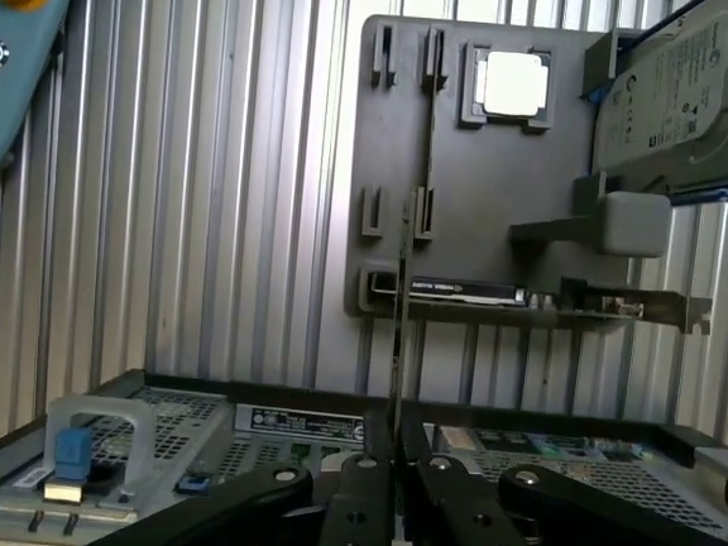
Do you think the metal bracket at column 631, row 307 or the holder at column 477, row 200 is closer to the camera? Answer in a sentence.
Checking the metal bracket at column 631, row 307 against the holder at column 477, row 200, the one with less depth is the metal bracket.
